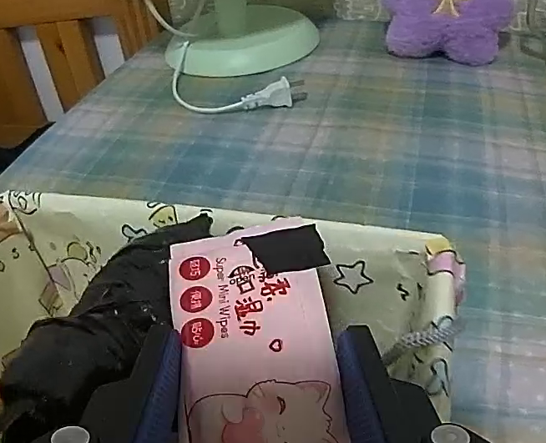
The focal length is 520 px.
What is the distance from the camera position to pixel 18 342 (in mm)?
215

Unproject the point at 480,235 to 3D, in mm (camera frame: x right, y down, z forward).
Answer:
(129, 9, 302)

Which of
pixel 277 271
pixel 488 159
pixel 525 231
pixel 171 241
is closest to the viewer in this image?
pixel 277 271

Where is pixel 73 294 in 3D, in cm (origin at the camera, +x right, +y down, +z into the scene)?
(-9.7, 3.6, 23.5)

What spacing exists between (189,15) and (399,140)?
0.407m

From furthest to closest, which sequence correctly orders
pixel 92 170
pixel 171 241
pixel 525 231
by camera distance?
pixel 92 170 > pixel 525 231 > pixel 171 241

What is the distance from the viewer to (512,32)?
515mm

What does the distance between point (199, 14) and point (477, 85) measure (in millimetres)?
329

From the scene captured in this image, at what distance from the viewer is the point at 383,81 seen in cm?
46.5

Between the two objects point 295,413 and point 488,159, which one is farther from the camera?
point 488,159

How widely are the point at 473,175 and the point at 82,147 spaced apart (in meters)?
0.322

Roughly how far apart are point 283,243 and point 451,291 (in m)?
0.056

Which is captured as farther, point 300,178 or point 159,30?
point 159,30

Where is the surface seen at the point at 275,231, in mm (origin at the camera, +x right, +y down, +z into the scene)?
(1, 3, 145)

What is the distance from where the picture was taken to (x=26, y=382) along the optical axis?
4.55 inches

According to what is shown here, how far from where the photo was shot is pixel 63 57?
733mm

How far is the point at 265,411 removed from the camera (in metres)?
0.111

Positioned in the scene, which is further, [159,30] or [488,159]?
[159,30]

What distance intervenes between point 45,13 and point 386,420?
0.783 meters

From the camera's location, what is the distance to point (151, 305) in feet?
0.460

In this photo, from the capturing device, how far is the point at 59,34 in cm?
70.4

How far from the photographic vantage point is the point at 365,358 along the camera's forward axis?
0.106 meters

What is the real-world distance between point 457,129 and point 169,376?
0.349m
